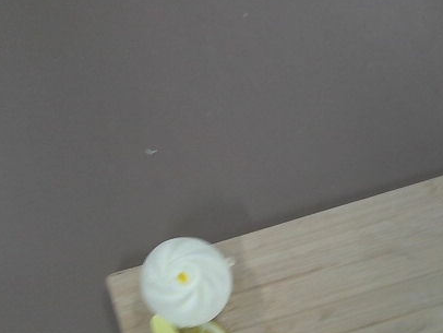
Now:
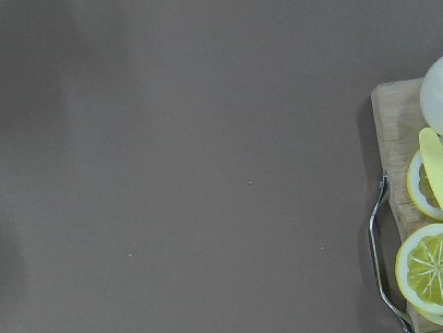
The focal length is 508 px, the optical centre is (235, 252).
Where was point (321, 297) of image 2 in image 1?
out of view
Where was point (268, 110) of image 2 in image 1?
[16, 311]
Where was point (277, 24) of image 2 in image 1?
[16, 225]
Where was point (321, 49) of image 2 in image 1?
[61, 243]
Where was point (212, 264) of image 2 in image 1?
out of view
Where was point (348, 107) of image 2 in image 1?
[94, 296]
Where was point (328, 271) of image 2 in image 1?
out of view
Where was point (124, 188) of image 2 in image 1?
out of view
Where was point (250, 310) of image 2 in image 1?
out of view
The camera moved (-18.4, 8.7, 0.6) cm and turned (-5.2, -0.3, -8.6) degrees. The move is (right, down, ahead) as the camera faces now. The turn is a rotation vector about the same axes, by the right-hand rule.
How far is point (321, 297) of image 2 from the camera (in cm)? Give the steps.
Match in image 1: out of view, so can't triangulate
Depth ≈ 36.2 cm
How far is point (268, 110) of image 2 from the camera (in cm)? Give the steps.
Match in image 1: (16, 311)
Lens distortion: small
Without the rotation = (16, 311) rotated by (5.2, 0.3, 8.6) degrees = (17, 232)
Parallax in x = 17 - 268 = -251 px
Pixels from centre = 17 - 235 = -218 px
Depth = (focal length · move right - pixels from centre · move ahead) / parallax = (508 · (-18.4) - (-218) · 0.6) / (-251) = (-9347.2 - (-130.8)) / (-251) = -9216.4 / (-251) = 36.7 cm
